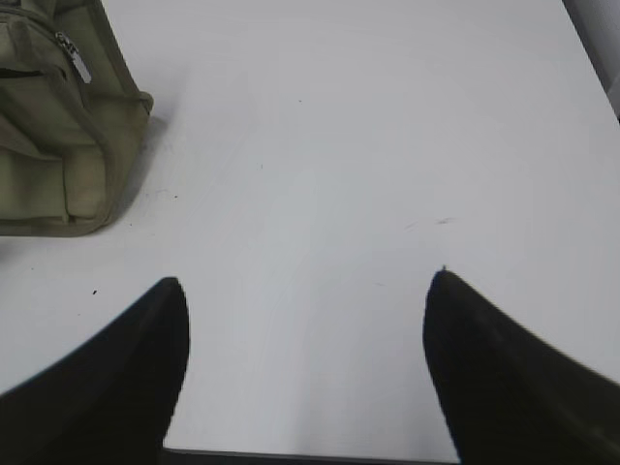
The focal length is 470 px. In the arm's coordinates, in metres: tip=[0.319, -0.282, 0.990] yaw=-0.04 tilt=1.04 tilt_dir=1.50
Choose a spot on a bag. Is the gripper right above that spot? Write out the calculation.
Bag: at (74, 108)
Where the gripper would land: (289, 456)
Error right in the image ≈ -0.152 m
Error up in the image ≈ 0.208 m
Image right, in the arm's axes = (cos(yaw), sin(yaw)) = (cos(-0.04), sin(-0.04)) = (0.999, -0.040)
Image up, in the arm's axes = (-sin(yaw), cos(yaw)) = (0.040, 0.999)
Move = error right × image right + error up × image up = -0.152 × (0.999, -0.040) + 0.208 × (0.040, 0.999) = (-0.144, 0.214) m
Target = tip + move = (0.319, -0.282) + (-0.144, 0.214) = (0.175, -0.068) m
Distance to move = √((-0.144)² + 0.214²) = 0.258 m
Lined up (within 0.02 m)? 0.258 ≥ 0.02, so no
